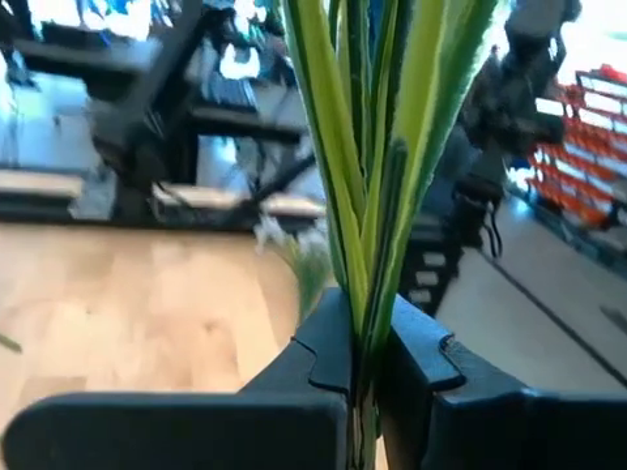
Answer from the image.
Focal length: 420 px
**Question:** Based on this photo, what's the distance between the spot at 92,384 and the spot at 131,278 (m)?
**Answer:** 0.18 metres

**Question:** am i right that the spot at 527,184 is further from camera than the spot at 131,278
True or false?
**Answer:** True

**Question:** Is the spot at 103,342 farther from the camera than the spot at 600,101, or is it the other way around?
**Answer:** The spot at 600,101

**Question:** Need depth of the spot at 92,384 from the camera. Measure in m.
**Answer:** 0.39 metres

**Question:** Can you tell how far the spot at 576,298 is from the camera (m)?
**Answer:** 2.59 metres

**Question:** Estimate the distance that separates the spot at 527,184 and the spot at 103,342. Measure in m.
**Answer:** 4.18 metres

